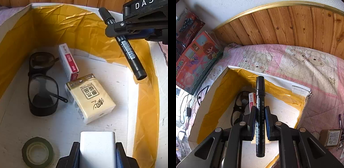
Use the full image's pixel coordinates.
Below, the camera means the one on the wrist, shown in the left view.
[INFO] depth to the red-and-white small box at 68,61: 9.3 in.
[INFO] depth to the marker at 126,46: 6.3 in.
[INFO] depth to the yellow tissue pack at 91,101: 8.3 in.
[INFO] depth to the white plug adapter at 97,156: 3.7 in.
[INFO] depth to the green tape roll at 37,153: 6.7 in.
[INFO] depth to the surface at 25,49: 10.0 in.
